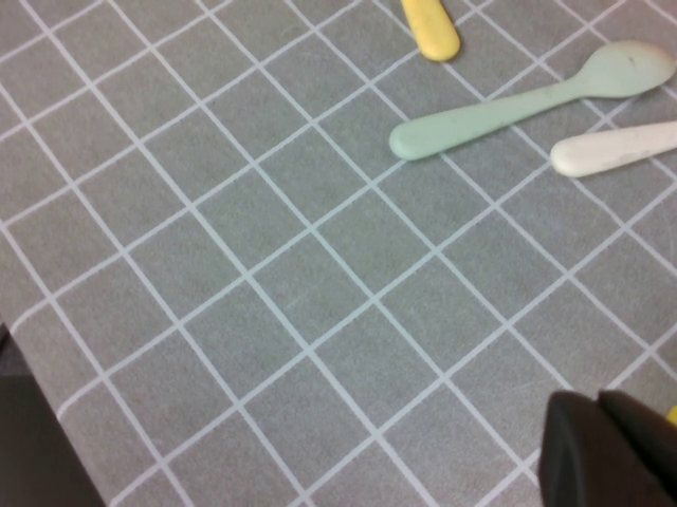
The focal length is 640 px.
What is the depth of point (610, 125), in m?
0.337
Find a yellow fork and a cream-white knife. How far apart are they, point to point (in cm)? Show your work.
Yellow fork: pixel (428, 26), depth ≈ 35.6 cm
Cream-white knife: pixel (619, 148), depth ≈ 32.0 cm
Offset across the image ≈ 11.6 cm
Depth offset = 35.6 - 32.0 = 3.6 cm
Straight-line distance = sqrt(offset across the image^2 + depth offset^2) = sqrt(11.6^2 + 3.6^2) = 12.1 cm
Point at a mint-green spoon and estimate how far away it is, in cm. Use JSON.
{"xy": [529, 100], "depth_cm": 33.7}
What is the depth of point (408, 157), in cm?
32.6
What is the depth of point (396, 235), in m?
0.316
